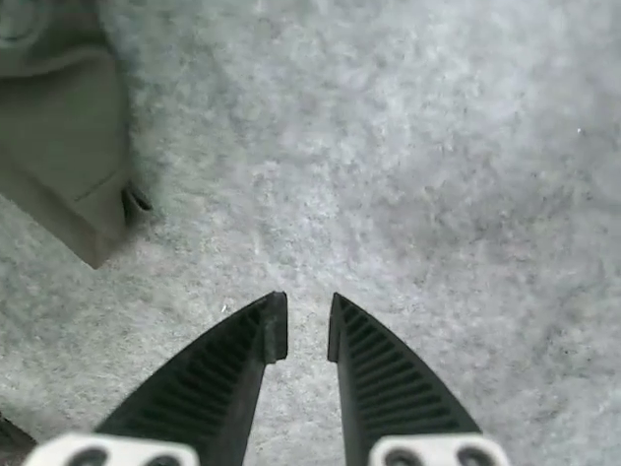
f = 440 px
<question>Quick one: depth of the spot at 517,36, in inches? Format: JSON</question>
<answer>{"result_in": 5.6}</answer>
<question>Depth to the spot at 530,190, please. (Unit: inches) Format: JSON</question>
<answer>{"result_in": 6.6}</answer>
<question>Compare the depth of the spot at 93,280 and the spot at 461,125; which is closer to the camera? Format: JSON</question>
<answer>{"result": "spot at 461,125"}</answer>
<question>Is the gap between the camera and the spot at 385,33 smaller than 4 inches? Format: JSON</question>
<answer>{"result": false}</answer>
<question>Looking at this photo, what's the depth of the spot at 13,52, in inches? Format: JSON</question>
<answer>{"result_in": 5.7}</answer>
